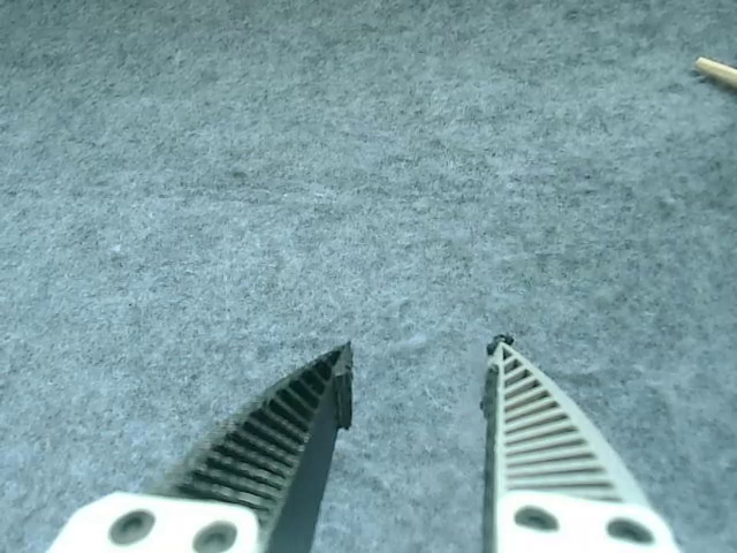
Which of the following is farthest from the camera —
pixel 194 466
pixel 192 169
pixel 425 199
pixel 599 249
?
pixel 192 169

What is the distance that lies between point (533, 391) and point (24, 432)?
0.606 ft

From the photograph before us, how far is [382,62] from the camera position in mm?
231

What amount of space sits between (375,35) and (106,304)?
0.542 feet

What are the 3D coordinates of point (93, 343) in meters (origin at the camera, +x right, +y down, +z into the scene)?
(-0.105, 0.026, 0.200)

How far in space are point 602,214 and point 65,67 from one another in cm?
27.8

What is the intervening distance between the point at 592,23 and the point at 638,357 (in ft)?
0.460

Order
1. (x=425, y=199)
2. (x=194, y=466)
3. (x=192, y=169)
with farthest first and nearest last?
(x=192, y=169)
(x=425, y=199)
(x=194, y=466)

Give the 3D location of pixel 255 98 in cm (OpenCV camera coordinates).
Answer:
(-5.2, -8.1, 23.8)

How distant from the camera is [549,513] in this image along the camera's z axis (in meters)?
0.068

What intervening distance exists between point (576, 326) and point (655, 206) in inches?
2.00

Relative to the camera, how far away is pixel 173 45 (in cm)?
26.7

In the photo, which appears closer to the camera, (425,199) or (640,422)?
(640,422)

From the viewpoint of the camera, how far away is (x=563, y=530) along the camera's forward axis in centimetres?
6.5

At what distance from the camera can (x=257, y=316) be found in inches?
7.49

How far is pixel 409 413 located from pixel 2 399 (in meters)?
0.156

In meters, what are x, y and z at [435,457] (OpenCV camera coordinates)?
(0.020, 0.055, 0.156)

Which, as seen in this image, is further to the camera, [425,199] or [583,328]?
[425,199]

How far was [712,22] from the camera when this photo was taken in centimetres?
20.1

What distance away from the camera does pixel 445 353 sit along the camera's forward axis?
169mm

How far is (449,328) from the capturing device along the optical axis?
17.2 centimetres

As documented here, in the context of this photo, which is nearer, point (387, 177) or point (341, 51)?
point (387, 177)

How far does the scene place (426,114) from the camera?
21.2cm
